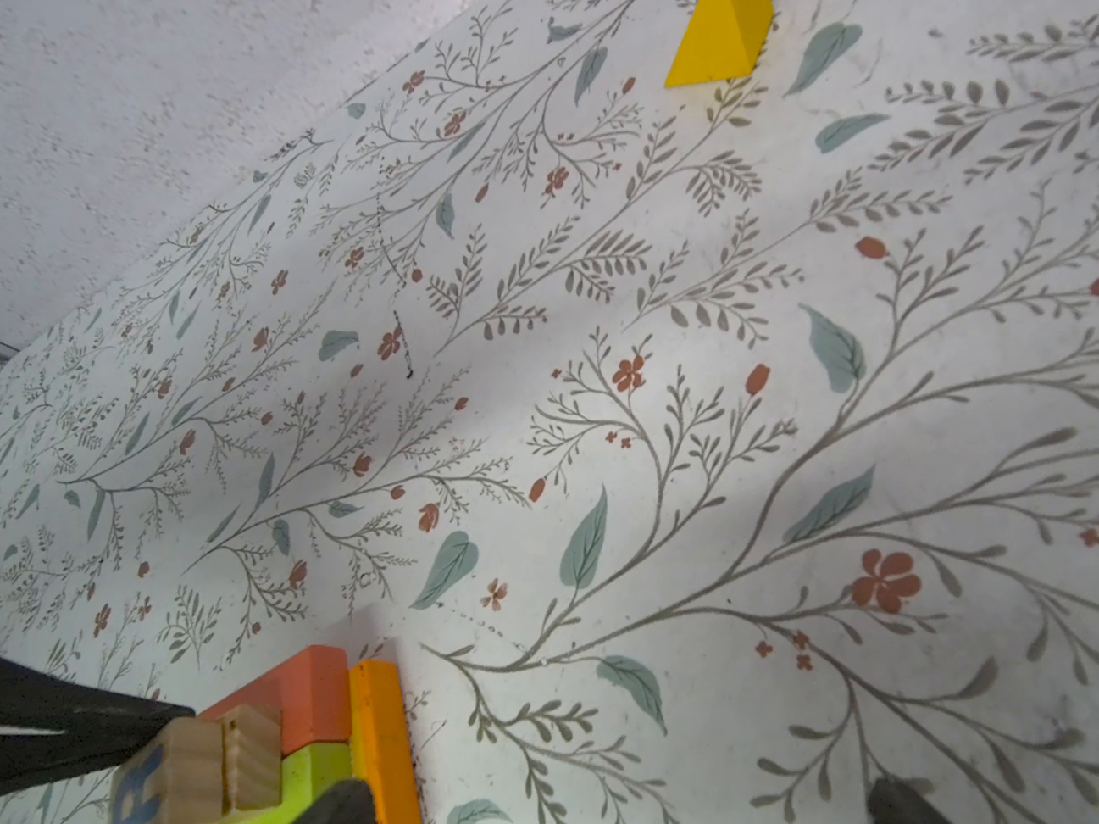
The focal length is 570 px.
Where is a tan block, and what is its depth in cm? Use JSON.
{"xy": [168, 782], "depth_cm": 15.4}
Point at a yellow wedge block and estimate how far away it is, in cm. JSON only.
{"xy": [320, 765], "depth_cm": 17.7}
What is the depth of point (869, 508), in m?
0.151
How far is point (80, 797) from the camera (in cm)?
28.0
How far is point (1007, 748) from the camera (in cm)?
12.2
